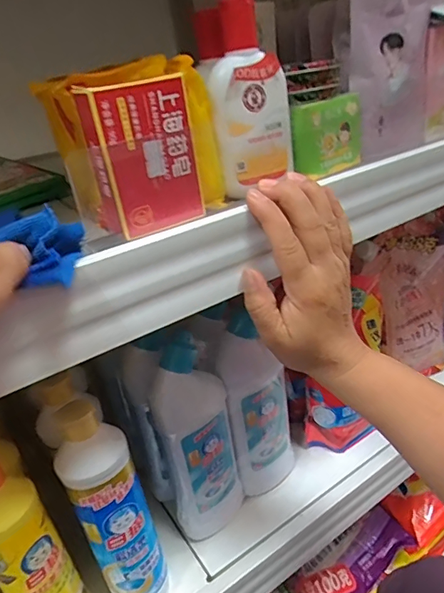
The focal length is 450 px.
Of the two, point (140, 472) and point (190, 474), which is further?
point (140, 472)

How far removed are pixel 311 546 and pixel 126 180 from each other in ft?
1.473

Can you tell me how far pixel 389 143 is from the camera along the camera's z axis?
0.404 metres

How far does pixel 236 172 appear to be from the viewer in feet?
1.100

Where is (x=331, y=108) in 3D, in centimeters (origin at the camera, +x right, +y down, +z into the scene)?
(8.7, -14.8, 35.5)

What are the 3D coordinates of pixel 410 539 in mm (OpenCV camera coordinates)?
(340, 438, 796)

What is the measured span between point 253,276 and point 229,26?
169 mm

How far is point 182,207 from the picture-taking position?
1.012ft

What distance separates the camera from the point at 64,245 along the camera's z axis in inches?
10.66

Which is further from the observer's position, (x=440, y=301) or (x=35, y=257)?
(x=440, y=301)

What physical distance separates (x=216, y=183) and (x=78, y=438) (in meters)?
0.223

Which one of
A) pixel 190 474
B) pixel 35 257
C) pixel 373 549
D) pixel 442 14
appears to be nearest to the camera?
pixel 35 257

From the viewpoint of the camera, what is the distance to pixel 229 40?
1.024ft

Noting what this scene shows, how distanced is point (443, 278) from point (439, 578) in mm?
406

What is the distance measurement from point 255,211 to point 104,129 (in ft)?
0.359

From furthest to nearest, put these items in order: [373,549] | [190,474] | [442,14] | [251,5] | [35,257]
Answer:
[373,549], [190,474], [442,14], [251,5], [35,257]

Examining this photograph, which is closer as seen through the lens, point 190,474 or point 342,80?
point 342,80

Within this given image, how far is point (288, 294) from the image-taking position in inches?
12.69

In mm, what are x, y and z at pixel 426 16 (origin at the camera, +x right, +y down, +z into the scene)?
(173, -236, 379)

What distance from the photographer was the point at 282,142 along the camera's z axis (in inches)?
13.28

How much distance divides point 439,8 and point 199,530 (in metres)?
0.563

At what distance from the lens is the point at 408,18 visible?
14.57 inches

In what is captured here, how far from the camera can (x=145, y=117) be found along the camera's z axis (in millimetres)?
274
